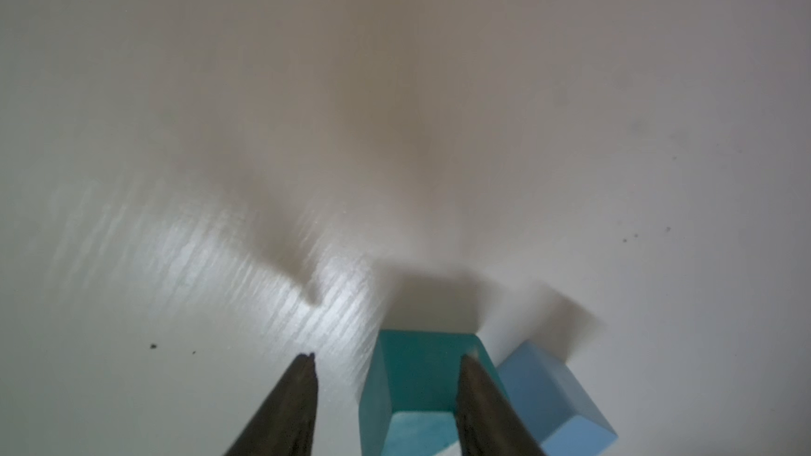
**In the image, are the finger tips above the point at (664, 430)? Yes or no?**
yes

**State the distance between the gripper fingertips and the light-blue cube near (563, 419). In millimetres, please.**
68 mm

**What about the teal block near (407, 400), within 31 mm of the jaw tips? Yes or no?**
yes

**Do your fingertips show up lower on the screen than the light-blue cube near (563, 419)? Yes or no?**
no

